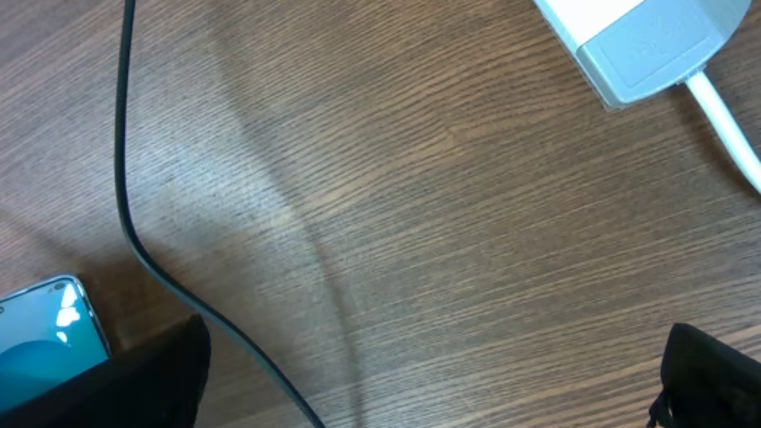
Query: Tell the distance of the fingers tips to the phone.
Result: 11.3 inches.
